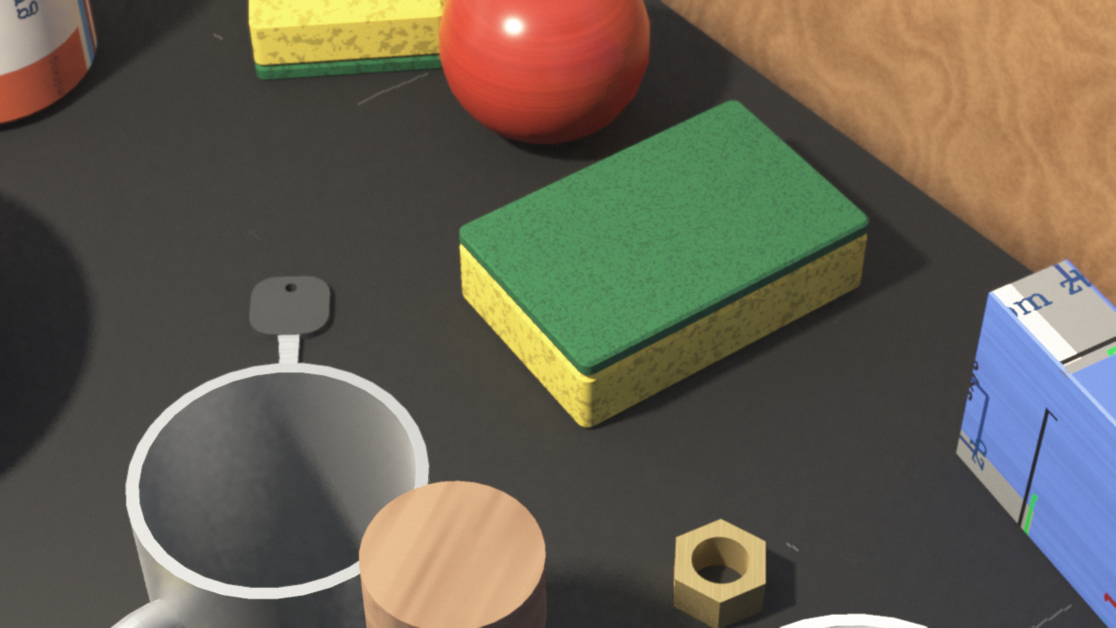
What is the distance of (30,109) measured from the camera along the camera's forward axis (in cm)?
75.6

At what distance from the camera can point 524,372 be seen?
0.68m

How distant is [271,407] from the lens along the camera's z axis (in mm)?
538

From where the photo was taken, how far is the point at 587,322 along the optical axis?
0.65m

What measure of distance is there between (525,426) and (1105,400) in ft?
0.59

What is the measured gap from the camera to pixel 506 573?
342 millimetres

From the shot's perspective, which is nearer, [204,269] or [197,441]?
[197,441]

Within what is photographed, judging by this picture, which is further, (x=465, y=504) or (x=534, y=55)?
(x=534, y=55)

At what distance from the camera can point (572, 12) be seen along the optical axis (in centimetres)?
70.7

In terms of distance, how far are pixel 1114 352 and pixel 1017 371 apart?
0.097 ft

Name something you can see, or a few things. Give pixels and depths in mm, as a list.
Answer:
- key (289, 312): 695 mm
- sponge (661, 260): 671 mm

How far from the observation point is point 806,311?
2.276 ft

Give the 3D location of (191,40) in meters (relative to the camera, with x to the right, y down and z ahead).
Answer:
(-0.136, -0.101, 0.794)

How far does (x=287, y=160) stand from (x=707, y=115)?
0.15 m

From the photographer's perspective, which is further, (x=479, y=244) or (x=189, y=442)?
(x=479, y=244)

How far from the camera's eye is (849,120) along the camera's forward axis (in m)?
1.21

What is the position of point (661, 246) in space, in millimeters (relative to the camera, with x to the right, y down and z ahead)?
(33, -21, 675)

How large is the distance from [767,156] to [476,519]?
37.3 cm
